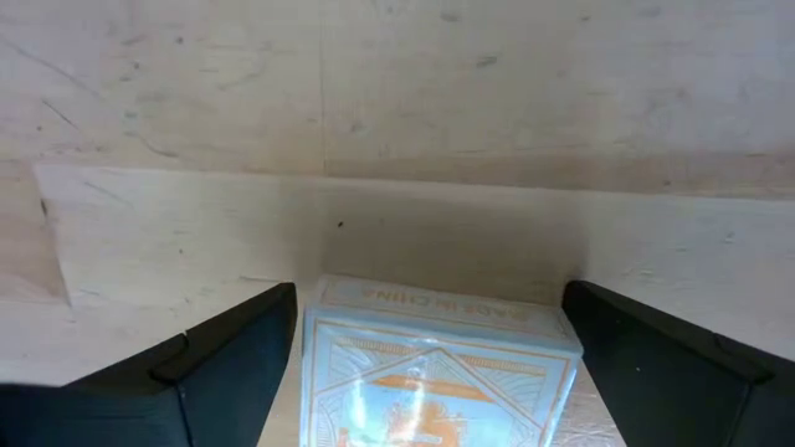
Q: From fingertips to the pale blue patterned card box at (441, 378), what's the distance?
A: 25 mm
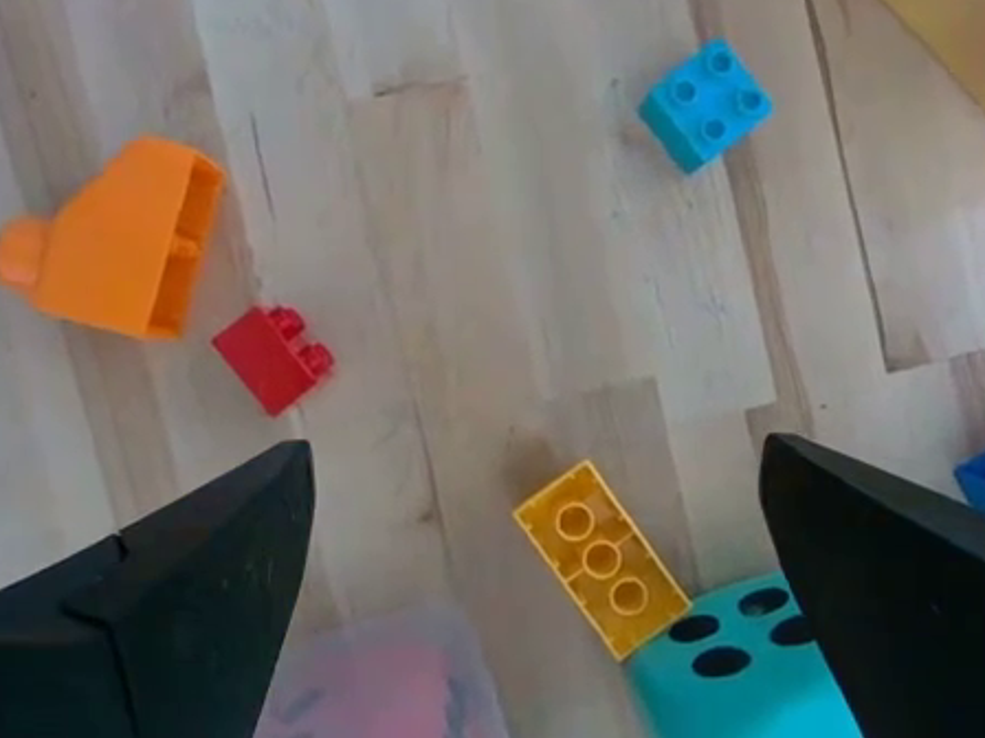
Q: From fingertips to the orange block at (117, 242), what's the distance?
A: 182 mm
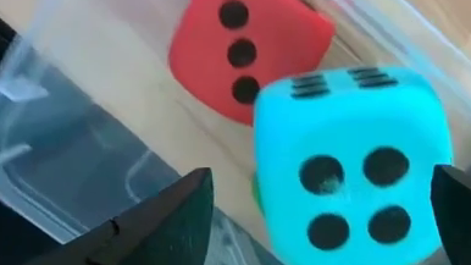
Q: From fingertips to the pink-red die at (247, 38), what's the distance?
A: 135 mm
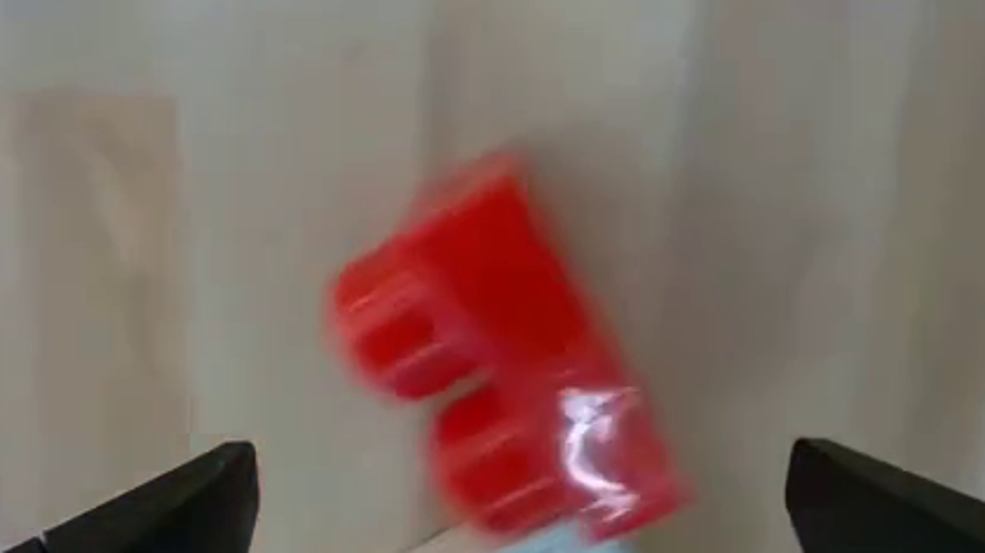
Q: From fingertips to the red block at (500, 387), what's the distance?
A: 16 mm
